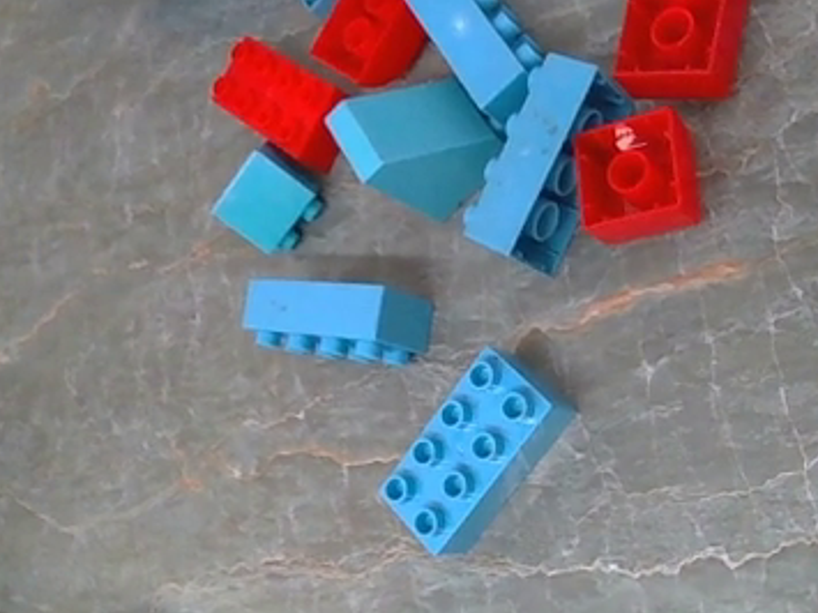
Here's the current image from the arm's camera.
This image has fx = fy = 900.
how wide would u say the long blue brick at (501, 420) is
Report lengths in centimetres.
approximately 3.5 cm
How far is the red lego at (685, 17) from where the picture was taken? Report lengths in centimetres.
approximately 27.0 cm
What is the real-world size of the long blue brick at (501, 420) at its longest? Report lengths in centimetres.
approximately 6.5 cm
